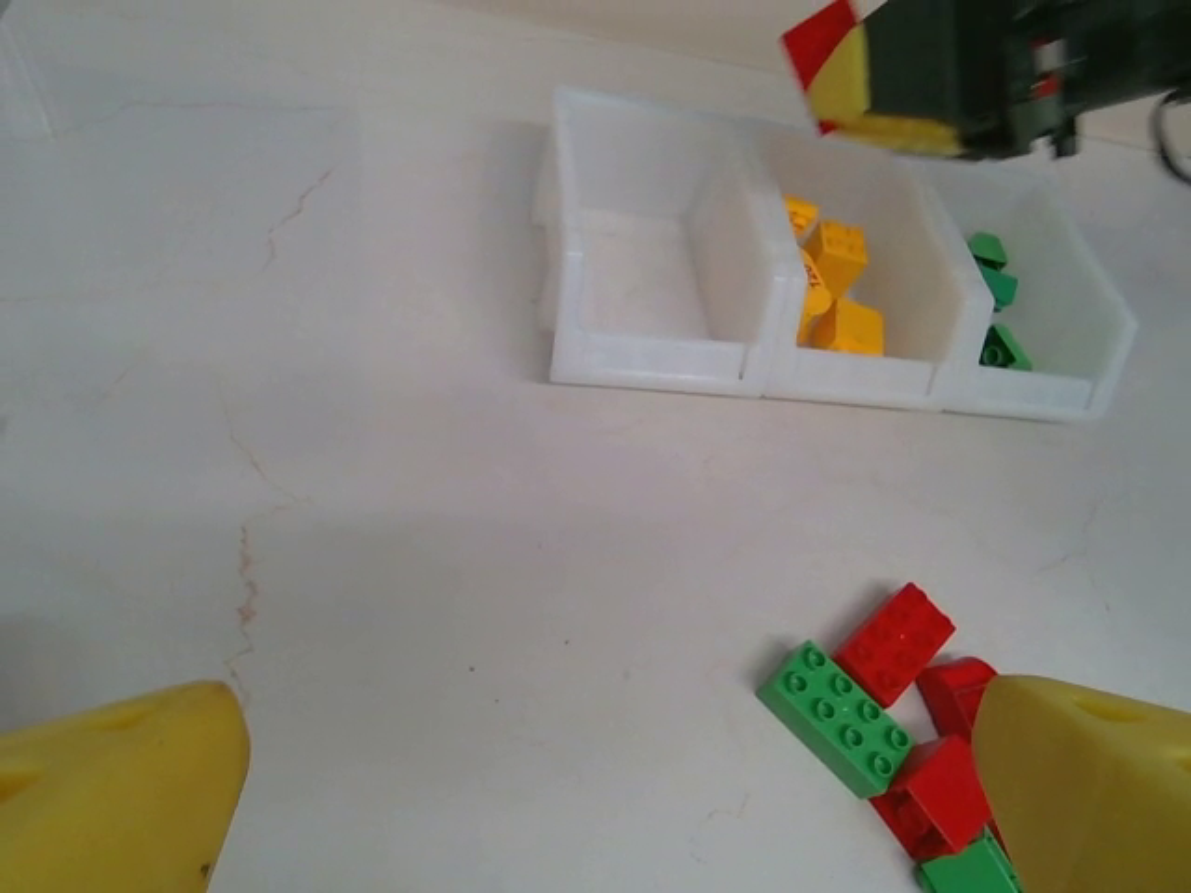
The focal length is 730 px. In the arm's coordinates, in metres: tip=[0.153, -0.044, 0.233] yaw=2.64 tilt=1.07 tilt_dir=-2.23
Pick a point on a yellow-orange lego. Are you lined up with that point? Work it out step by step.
Yellow-orange lego: pixel (838, 250)
Where the gripper would land if lowered straight down: (451, 863)
Error right in the image ≈ 0.208 m
Error up in the image ≈ 0.346 m
Image right, in the arm's axes = (cos(yaw), sin(yaw)) = (cos(2.64), sin(2.64)) = (-0.877, 0.481)
Image up, in the arm's axes = (-sin(yaw), cos(yaw)) = (-0.481, -0.877)
Move = error right × image right + error up × image up = 0.208 × (-0.877, 0.481) + 0.346 × (-0.481, -0.877) = (-0.349, -0.203) m
Target = tip + move = (0.153, -0.044) + (-0.349, -0.203) = (-0.196, -0.247) m
Length of the move = √((-0.349)² + (-0.203)²) = 0.404 m
Lined up (within 0.02 m)? 0.404 ≥ 0.02, so no
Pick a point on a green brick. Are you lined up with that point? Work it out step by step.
Green brick: pixel (812, 696)
Where the gripper would land if lowered straight down: (451, 863)
Error right in the image ≈ 0.150 m
Error up in the image ≈ 0.065 m
Image right, in the arm's axes = (cos(yaw), sin(yaw)) = (cos(2.64), sin(2.64)) = (-0.877, 0.481)
Image up, in the arm's axes = (-sin(yaw), cos(yaw)) = (-0.481, -0.877)
Move = error right × image right + error up × image up = 0.150 × (-0.877, 0.481) + 0.065 × (-0.481, -0.877) = (-0.163, 0.015) m
Target = tip + move = (0.153, -0.044) + (-0.163, 0.015) = (-0.010, -0.029) m
Length of the move = √((-0.163)² + 0.015²) = 0.164 m
Lined up (within 0.02 m)? 0.164 ≥ 0.02, so no
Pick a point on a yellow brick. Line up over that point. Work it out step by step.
Yellow brick: pixel (849, 326)
Where the gripper would land if lowered straight down: (451, 863)
Error right in the image ≈ 0.208 m
Error up in the image ≈ 0.285 m
Image right, in the arm's axes = (cos(yaw), sin(yaw)) = (cos(2.64), sin(2.64)) = (-0.877, 0.481)
Image up, in the arm's axes = (-sin(yaw), cos(yaw)) = (-0.481, -0.877)
Move = error right × image right + error up × image up = 0.208 × (-0.877, 0.481) + 0.285 × (-0.481, -0.877) = (-0.320, -0.150) m
Target = tip + move = (0.153, -0.044) + (-0.320, -0.150) = (-0.167, -0.194) m
Length of the move = √((-0.320)² + (-0.150)²) = 0.353 m
Lined up already (within 0.02 m)? 0.353 ≥ 0.02, so no
